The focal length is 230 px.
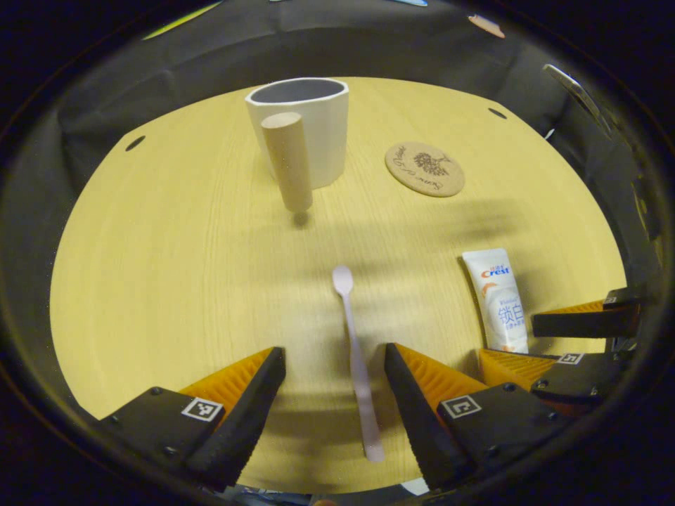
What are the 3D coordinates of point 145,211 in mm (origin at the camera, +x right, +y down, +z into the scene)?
(-264, -67, 221)

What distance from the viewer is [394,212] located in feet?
0.697

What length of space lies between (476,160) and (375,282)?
0.855 feet

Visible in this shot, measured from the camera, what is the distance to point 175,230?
0.673 feet

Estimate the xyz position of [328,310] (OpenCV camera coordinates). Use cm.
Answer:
(-0.7, 5.2, 17.1)

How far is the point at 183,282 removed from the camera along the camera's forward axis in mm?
179

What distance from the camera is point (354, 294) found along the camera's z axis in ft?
0.583

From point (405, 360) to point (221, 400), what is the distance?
0.109 metres

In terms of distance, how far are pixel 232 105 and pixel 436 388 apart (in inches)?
22.95

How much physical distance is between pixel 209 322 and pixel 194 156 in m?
0.282

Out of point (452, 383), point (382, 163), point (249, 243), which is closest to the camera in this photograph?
point (452, 383)

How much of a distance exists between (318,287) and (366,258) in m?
0.049

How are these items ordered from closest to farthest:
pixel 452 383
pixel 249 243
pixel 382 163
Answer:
pixel 452 383, pixel 249 243, pixel 382 163

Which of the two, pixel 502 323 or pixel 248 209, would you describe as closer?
pixel 502 323

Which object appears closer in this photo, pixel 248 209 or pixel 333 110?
pixel 333 110

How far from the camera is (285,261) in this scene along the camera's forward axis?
0.190 m

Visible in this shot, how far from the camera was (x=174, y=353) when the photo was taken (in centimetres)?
14.8

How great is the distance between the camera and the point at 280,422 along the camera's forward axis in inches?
5.02

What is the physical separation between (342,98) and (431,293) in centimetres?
19.8

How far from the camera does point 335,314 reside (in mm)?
170

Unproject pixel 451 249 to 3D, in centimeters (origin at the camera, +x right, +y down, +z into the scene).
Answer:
(10.9, -0.4, 19.6)

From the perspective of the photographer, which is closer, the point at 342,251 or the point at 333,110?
the point at 333,110

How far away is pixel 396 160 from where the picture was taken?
0.782 feet
